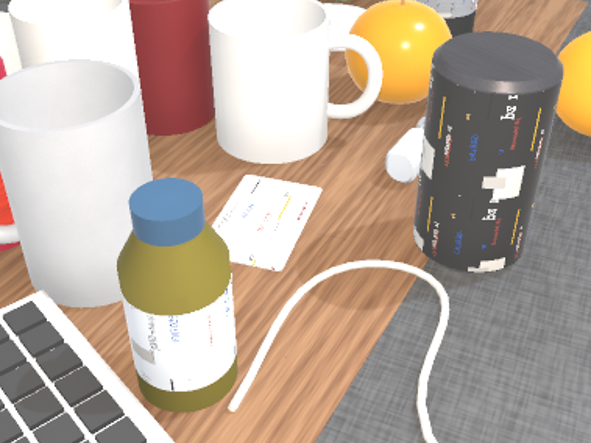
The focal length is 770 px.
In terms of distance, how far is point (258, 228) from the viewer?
0.469m

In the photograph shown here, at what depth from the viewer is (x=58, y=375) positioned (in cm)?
35.8

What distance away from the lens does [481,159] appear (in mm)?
386

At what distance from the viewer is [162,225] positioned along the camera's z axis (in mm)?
305

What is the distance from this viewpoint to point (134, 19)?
503 millimetres

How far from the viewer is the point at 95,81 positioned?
0.412 meters

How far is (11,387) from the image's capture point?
0.352 meters

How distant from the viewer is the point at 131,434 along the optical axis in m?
0.332
